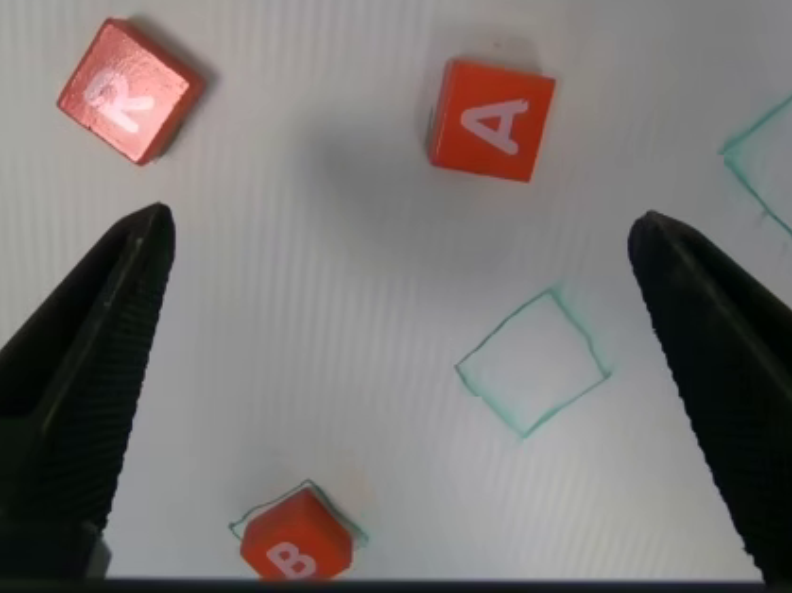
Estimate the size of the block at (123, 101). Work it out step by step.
True size ≈ 3.1 cm
Edge pixels: (98, 137), (161, 47)
Size in pixels = √((161 − 98)² + (137 − 47)²) = 110 px
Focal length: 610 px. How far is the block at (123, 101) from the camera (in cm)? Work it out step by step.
Distance from the camera = focal length × true size / size in pixels = 610 × 3.1 / 110 = 17.2 cm
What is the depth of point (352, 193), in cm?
19.2
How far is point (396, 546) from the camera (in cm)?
23.6
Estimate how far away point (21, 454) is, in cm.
6.9
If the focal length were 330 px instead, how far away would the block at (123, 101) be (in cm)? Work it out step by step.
Distance from the camera = focal length × true size / size in pixels = 330 × 3.1 / 110 = 9.3 cm
